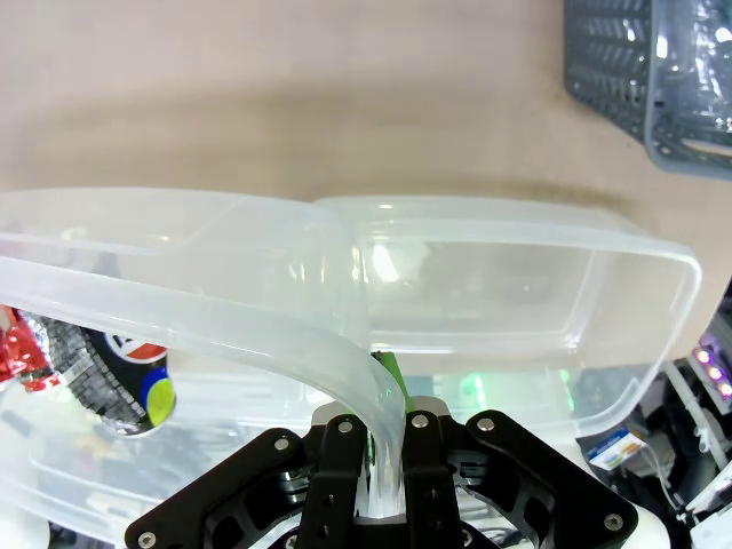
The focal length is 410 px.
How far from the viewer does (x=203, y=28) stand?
0.24m

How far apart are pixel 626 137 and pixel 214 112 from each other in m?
0.33

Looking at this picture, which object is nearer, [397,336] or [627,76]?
[627,76]

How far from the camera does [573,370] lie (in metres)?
0.42

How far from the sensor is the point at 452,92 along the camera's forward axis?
27.0 centimetres

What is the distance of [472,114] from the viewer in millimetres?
280

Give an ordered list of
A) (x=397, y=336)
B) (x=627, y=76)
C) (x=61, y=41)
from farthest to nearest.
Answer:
(x=397, y=336) → (x=61, y=41) → (x=627, y=76)

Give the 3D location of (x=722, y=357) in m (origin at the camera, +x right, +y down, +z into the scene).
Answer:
(1.746, 0.366, 1.474)

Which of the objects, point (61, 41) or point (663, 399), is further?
point (663, 399)

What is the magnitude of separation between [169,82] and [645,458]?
2247mm

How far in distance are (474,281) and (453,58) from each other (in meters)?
0.19

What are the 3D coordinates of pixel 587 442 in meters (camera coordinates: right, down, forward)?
(0.872, 0.629, 1.399)

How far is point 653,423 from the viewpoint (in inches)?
74.29

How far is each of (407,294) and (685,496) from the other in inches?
70.20

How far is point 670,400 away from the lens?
175.9 centimetres

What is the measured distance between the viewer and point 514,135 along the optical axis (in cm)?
28.8

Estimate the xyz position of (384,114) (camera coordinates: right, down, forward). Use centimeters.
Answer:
(1.3, -12.0, 28.1)

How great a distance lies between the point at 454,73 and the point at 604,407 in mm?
333

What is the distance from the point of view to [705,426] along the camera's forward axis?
112.6cm

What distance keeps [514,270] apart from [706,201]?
0.745ft

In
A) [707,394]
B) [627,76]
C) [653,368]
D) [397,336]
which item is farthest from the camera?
[707,394]

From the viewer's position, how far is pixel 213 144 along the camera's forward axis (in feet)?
0.95

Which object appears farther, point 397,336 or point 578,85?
point 397,336
